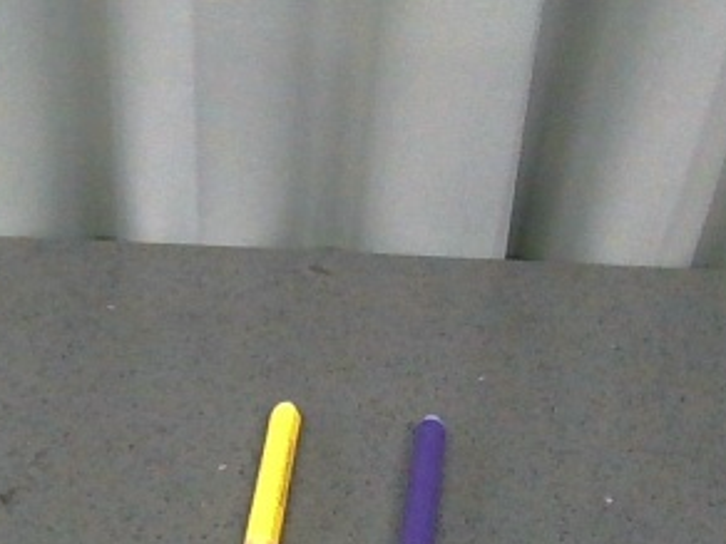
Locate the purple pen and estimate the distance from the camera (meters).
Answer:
(418, 495), 0.470 meters

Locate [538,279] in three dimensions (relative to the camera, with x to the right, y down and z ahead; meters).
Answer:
(0.115, 0.005, 0.680)

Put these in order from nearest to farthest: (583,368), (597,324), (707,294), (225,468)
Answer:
(225,468), (583,368), (597,324), (707,294)

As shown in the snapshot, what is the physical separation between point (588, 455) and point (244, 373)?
0.614 feet

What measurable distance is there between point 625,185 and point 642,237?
4.2cm

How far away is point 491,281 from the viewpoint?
0.67 m

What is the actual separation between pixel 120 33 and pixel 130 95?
40 millimetres

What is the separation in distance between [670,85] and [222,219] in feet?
0.97

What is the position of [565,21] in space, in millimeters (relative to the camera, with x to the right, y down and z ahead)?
(124, -156, 638)

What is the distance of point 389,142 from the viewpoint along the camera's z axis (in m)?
0.65

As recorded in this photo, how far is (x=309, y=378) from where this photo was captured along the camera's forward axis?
55.6cm

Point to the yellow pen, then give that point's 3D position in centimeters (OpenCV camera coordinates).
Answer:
(269, 480), at (-4.4, 9.9, 46.6)

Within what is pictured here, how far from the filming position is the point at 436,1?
598 mm

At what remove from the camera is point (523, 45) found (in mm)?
611

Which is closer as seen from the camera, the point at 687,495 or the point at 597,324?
the point at 687,495

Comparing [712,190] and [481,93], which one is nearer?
[481,93]

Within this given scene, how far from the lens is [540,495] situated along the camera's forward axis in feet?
1.63

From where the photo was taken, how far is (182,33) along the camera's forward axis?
1.939 ft

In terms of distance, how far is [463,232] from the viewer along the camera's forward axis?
0.68m
